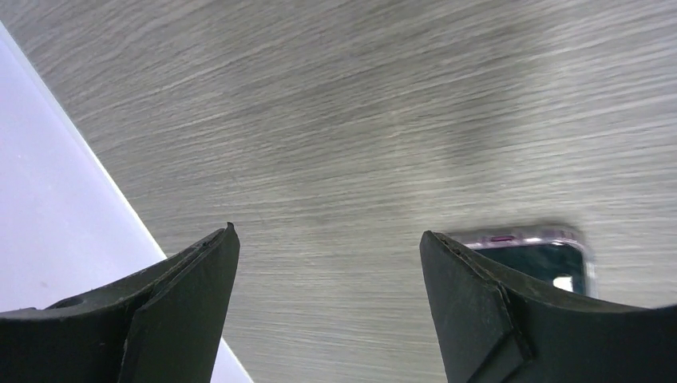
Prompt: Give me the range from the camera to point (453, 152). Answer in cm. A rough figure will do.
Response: 17

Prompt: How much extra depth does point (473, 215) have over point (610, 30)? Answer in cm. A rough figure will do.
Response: 6

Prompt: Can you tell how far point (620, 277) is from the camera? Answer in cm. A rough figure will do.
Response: 17

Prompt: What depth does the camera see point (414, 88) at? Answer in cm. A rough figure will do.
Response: 16

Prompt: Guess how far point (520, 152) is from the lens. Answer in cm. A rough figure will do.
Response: 16

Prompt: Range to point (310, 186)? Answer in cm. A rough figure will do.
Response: 21

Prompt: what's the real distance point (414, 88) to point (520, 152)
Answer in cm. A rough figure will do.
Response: 6

